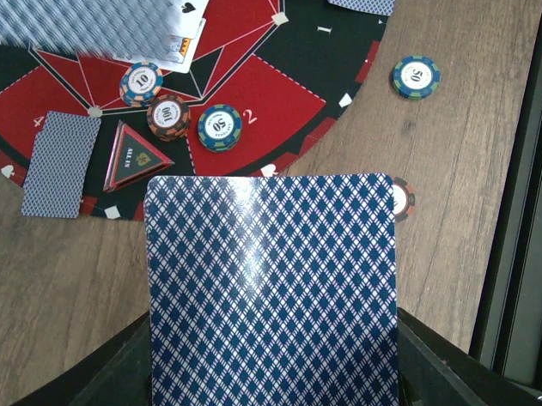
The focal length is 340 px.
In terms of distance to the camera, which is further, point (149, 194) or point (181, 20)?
point (181, 20)

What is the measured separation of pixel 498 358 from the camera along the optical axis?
255mm

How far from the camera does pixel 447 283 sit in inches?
10.59

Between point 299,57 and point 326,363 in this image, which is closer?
point 326,363

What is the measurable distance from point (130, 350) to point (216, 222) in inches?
1.26

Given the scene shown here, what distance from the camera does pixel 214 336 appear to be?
3.06 inches

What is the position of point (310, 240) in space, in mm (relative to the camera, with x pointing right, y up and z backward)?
(9, -9, -80)

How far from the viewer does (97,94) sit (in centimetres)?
34.1

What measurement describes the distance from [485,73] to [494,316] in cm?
20.9

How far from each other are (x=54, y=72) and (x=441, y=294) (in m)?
0.430

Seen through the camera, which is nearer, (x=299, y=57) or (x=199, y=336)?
(x=199, y=336)

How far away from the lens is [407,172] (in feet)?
0.948

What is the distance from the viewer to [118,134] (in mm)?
323

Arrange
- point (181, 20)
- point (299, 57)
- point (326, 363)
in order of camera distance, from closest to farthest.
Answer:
point (326, 363)
point (299, 57)
point (181, 20)

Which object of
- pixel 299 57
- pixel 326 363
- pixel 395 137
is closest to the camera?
pixel 326 363

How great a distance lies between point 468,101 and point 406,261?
152mm

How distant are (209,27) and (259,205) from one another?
31.8 centimetres

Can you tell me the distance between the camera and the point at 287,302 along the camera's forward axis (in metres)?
0.079

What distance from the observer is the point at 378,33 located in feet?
1.026

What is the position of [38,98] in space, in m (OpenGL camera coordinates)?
(-0.242, 0.109, -0.349)

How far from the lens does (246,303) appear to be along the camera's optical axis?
0.257 ft

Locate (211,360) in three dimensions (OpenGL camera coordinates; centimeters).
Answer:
(-1.4, -3.6, -7.7)

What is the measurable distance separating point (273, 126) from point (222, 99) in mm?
57
